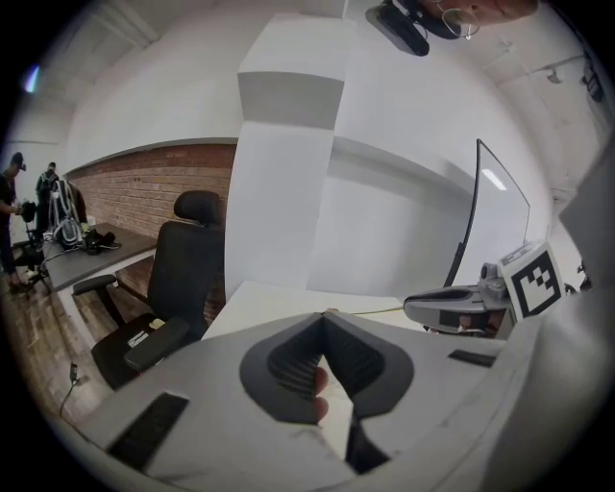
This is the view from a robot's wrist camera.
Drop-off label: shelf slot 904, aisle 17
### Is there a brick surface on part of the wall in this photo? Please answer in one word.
Yes

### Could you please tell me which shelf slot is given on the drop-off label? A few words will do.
Shelf slot 904

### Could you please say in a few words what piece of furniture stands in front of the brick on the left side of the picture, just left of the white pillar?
A black office chair

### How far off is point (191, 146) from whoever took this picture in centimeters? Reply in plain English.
Somewhere near 62.0 centimetres.

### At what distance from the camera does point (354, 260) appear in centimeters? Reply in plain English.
I'd estimate 81.1 centimetres.

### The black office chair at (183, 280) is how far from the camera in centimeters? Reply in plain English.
It's about 57.4 centimetres away.

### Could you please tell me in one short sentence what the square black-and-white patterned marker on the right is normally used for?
It is normally used to help a camera track position and orientation.

